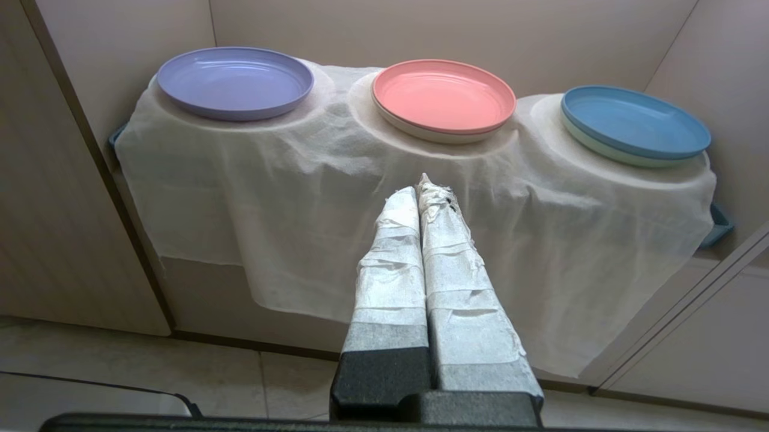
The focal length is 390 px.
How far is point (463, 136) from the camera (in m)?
0.479
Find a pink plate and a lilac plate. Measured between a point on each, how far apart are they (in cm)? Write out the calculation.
Pink plate: at (439, 93), depth ≈ 56.5 cm
Lilac plate: at (231, 83), depth ≈ 53.8 cm
Offset across the image ≈ 29.5 cm
Depth offset = 56.5 - 53.8 = 2.7 cm
Total distance = √(offset across the image² + depth offset²) = √(29.5² + 2.7²) = 29.6 cm
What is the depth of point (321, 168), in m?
0.471
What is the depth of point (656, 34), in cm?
64.7
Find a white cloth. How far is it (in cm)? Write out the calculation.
Pixel: (260, 194)
Edges: (121, 135), (683, 262)
Span in pixels = √((683 - 121)² + (262 - 135)²) = 576 px
Physical span ≈ 73.6 cm
Depth = focal length · physical span / span in pixels = 390 · 73.6 / 576 = 49.8 cm
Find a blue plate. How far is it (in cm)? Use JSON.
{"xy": [631, 120], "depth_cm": 58.0}
